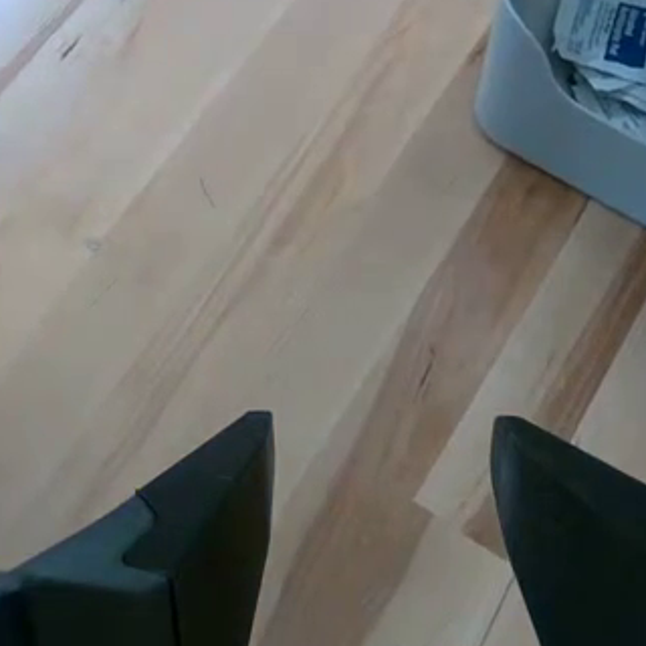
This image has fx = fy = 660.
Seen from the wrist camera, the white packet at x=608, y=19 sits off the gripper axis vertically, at 4 in up.
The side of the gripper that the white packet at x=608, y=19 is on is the right.
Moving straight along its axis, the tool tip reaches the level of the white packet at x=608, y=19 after 11 in.
